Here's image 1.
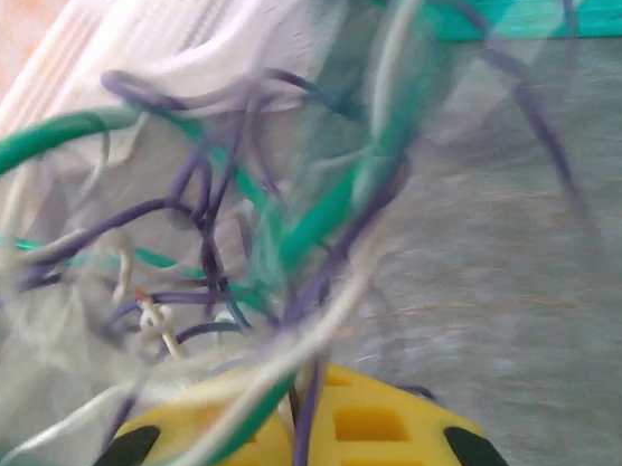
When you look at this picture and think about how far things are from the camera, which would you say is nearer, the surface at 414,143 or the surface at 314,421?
surface at 314,421
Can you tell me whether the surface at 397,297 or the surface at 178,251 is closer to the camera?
surface at 397,297
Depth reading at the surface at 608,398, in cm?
16.9
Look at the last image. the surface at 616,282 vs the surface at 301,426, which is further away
surface at 616,282
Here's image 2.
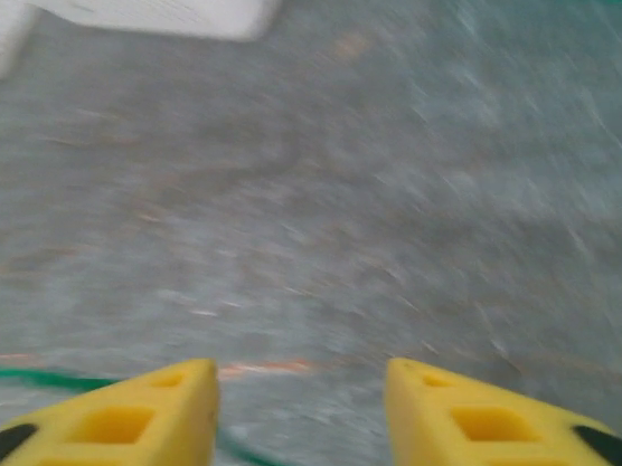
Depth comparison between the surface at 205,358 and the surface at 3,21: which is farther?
surface at 3,21
